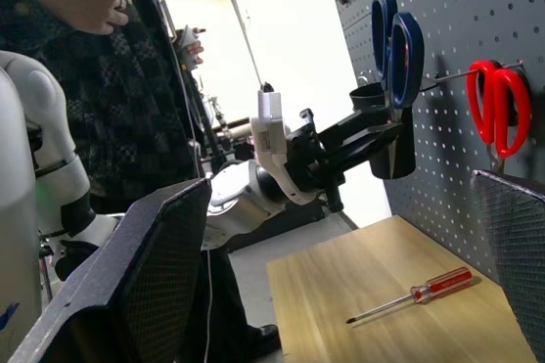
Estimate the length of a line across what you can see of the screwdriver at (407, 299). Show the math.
Real span ≈ 17.7 cm
Edge pixels: (350, 323), (471, 273)
Apparent span = sqrt((471 - 350)^2 + (323 - 273)^2) = 131 px
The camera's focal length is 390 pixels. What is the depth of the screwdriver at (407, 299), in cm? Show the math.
Distance = focal length * real span / apparent span = 390 * 17.7 / 131 = 52.7 cm
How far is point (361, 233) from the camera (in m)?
0.78
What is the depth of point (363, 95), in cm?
49.2
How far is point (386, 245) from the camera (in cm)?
69.0
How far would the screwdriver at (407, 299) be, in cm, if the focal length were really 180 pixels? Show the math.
Distance = focal length * real span / apparent span = 180 * 17.7 / 131 = 24.3 cm
